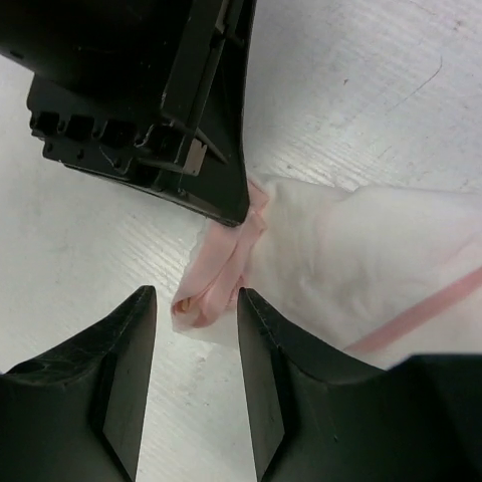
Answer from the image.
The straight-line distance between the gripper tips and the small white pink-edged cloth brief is 10.7 centimeters.
